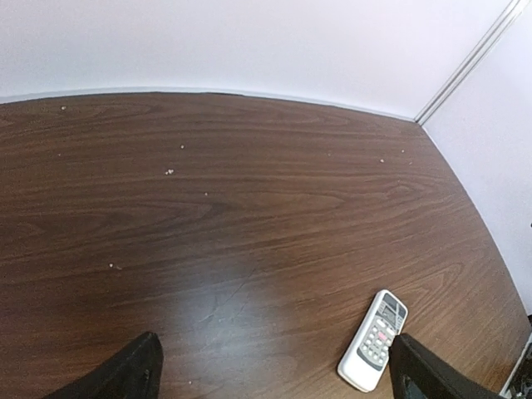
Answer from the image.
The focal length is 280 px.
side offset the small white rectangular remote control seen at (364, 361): 10.2 cm right.
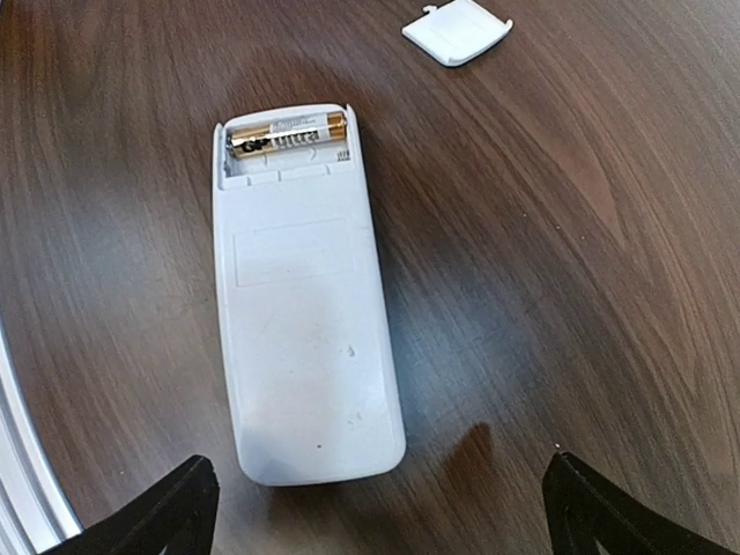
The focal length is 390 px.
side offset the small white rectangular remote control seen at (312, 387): 2.1 cm left.
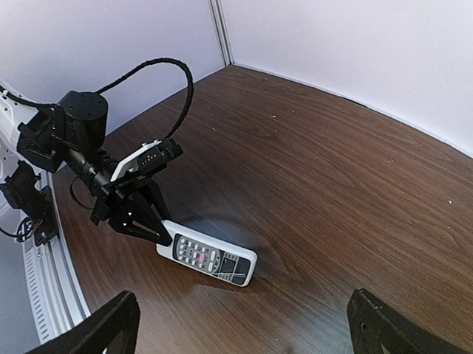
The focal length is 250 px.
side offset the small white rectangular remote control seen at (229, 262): 1.5 cm left.
